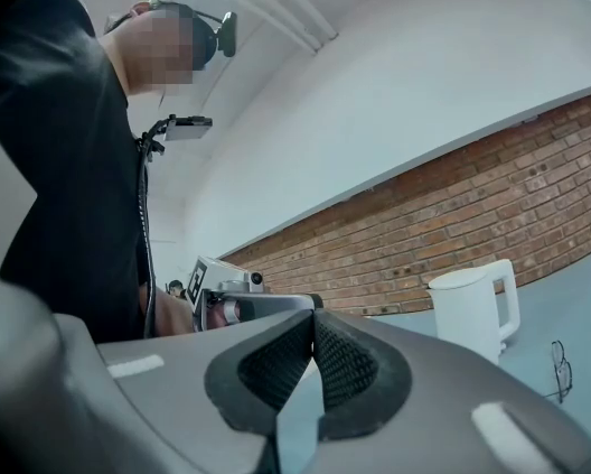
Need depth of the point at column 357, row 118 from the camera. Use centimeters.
75.2 centimeters from the camera.

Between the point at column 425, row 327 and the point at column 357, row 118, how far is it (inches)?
Just about 40.9 inches.

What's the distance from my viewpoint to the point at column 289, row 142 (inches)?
Looks like 44.4 inches.

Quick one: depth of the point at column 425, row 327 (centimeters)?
Looks like 48.4 centimeters.

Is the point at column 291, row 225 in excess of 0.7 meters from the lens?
Yep

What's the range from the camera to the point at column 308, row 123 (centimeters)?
100.4 centimeters.

